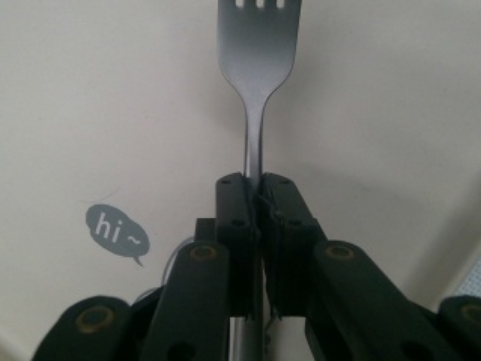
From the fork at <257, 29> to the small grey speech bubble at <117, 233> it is 10 cm.
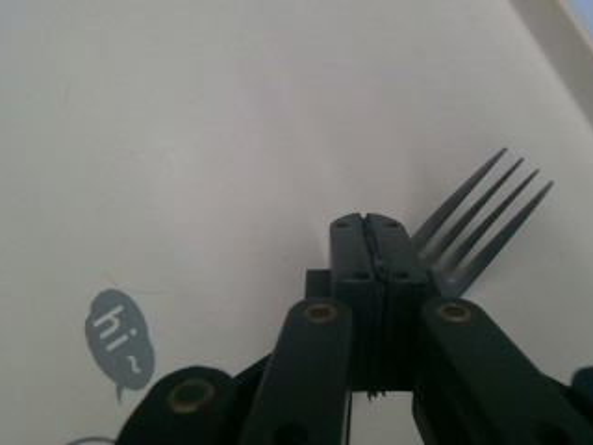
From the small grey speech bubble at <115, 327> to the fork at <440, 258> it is 10 cm.
